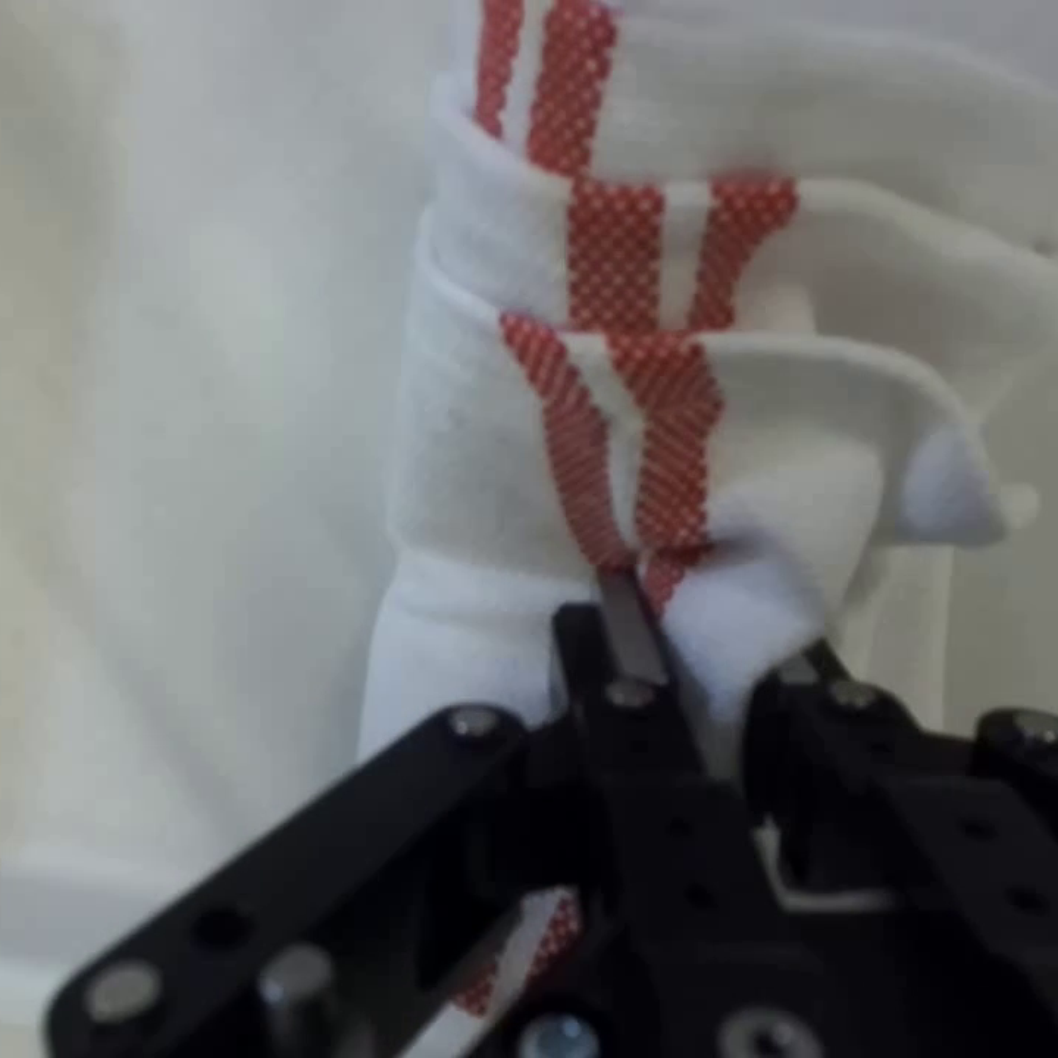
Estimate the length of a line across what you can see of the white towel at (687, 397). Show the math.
True size ≈ 7.7 cm
Endpoints: (403, 365), (982, 431)
Size in the image = √((982 − 403)² + (431 − 365)²) = 583 px
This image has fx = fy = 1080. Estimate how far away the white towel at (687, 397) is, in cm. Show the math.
Depth = focal length × true size / size in the image = 1080 × 7.7 / 583 = 14.3 cm
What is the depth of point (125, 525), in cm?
19.4
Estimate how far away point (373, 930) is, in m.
0.10
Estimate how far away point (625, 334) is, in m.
0.13
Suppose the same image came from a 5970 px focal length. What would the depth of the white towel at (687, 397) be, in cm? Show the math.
Depth = focal length × true size / size in the image = 5970 × 7.7 / 583 = 78.8 cm
